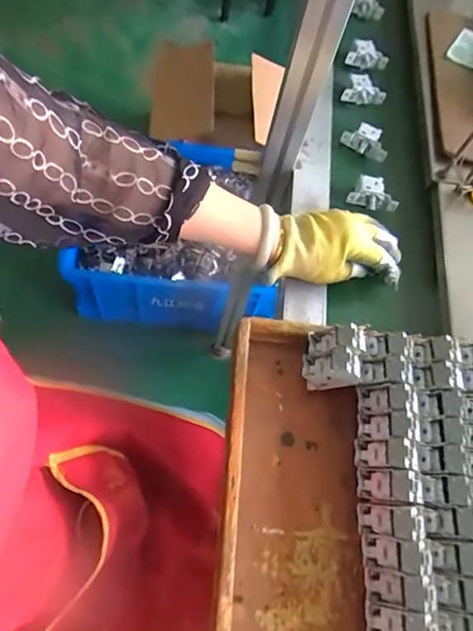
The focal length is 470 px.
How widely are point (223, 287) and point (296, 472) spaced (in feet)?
2.252

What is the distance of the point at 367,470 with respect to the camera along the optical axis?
1.291ft

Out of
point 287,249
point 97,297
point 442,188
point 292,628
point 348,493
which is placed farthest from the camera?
point 97,297

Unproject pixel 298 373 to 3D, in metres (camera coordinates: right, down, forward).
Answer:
(0.059, 0.055, 0.451)

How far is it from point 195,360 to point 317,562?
0.898m

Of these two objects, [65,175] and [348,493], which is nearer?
[65,175]

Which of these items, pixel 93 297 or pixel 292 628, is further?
pixel 93 297

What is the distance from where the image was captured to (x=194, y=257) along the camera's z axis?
1140mm

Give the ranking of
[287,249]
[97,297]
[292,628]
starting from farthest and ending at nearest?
[97,297], [287,249], [292,628]

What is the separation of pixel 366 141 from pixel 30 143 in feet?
1.592

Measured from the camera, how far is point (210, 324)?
117.0 cm

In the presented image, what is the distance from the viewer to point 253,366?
45.2 centimetres

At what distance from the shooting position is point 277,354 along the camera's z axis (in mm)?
459

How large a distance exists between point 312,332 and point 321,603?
0.738 ft

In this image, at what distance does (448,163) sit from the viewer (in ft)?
2.077

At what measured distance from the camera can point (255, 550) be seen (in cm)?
38.7

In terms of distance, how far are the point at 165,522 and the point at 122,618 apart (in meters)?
0.166

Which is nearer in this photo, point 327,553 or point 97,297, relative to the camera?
point 327,553

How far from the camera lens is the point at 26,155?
32.3cm

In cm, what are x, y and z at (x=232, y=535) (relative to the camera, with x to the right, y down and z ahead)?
(-0.3, 17.1, 36.4)

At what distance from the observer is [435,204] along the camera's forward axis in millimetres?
637

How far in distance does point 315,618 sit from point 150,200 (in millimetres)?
382

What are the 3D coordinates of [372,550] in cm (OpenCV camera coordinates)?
(10.8, 18.6, 37.2)
